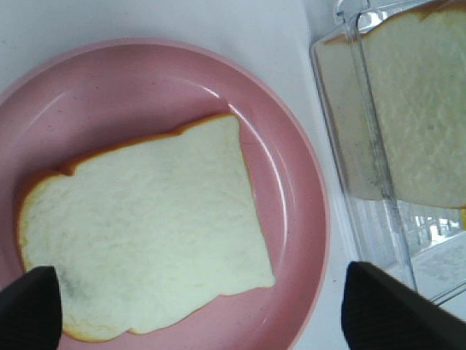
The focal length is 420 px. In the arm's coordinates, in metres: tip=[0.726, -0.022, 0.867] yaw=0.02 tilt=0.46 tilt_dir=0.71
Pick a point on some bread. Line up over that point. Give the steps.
Bread: at (148, 232)
Spot straight below the gripper: (126, 229)
Error right in the image ≈ 0.011 m
Error up in the image ≈ -0.001 m
Image right, in the arm's axes = (cos(yaw), sin(yaw)) = (cos(0.02), sin(0.02)) = (1.000, 0.020)
Image up, in the arm's axes = (-sin(yaw), cos(yaw)) = (-0.020, 1.000)
Move = error right × image right + error up × image up = 0.011 × (1.000, 0.020) + (-0.001) × (-0.020, 1.000) = (0.011, -0.001) m
New position = tip + move = (0.726, -0.022) + (0.011, -0.001) = (0.737, -0.023) m
Length of the move = √(0.011² + (-0.001)²) = 0.011 m
Lined up already (within 0.02 m)? 0.011 < 0.02, so yes
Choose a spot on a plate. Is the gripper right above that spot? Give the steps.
Plate: at (109, 92)
Spot straight below the gripper: (126, 229)
Error right in the image ≈ -0.006 m
Error up in the image ≈ 0.071 m
Image right, in the arm's axes = (cos(yaw), sin(yaw)) = (cos(0.02), sin(0.02)) = (1.000, 0.020)
Image up, in the arm's axes = (-sin(yaw), cos(yaw)) = (-0.020, 1.000)
Move = error right × image right + error up × image up = -0.006 × (1.000, 0.020) + 0.071 × (-0.020, 1.000) = (-0.007, 0.071) m
New position = tip + move = (0.726, -0.022) + (-0.007, 0.071) = (0.719, 0.049) m
Length of the move = √((-0.007)² + 0.071²) = 0.071 m
Lined up (within 0.02 m)? 0.071 ≥ 0.02, so no
